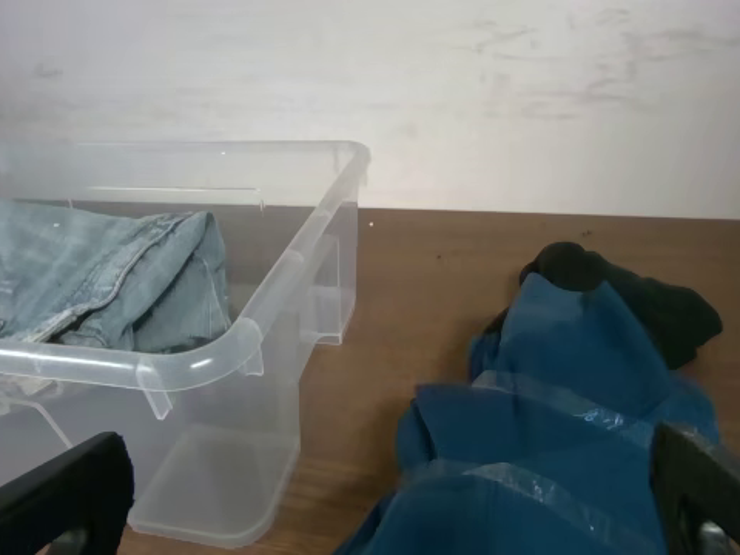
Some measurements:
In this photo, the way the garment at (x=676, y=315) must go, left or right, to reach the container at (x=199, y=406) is left.
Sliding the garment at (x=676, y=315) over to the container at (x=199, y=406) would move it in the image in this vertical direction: down.
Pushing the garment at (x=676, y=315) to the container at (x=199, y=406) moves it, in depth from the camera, closer
